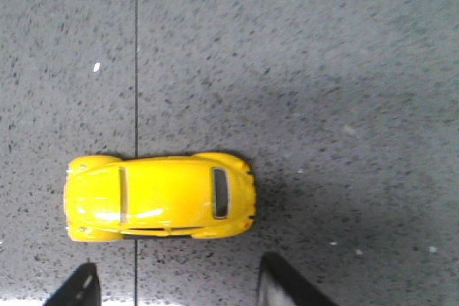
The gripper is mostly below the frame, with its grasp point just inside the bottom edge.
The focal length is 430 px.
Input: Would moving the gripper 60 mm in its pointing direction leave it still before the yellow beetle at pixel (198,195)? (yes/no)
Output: Yes.
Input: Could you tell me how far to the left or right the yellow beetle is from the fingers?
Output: 8 mm to the right.
